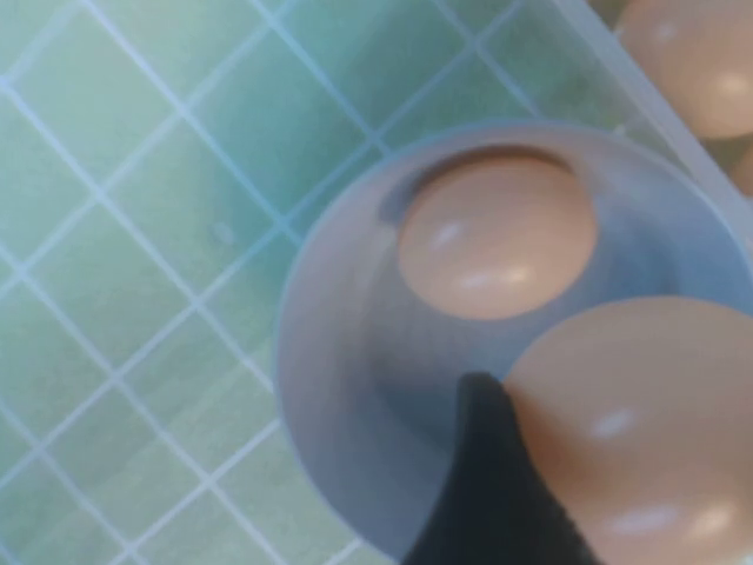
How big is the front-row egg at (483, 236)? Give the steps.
True span ≈ 4.9 cm
Edge pixels: (400, 236), (597, 236)
Span in pixels = 597 − 400 = 197 px
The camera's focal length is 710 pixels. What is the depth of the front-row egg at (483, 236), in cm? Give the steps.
Distance = focal length × true span ÷ span in pixels = 710 × 4.9 ÷ 197 = 17.7 cm
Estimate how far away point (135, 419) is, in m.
0.246
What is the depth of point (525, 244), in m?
0.172
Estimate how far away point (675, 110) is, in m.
0.169
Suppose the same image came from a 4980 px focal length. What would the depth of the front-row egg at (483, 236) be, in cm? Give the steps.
Distance = focal length × true span ÷ span in pixels = 4980 × 4.9 ÷ 197 = 123.9 cm
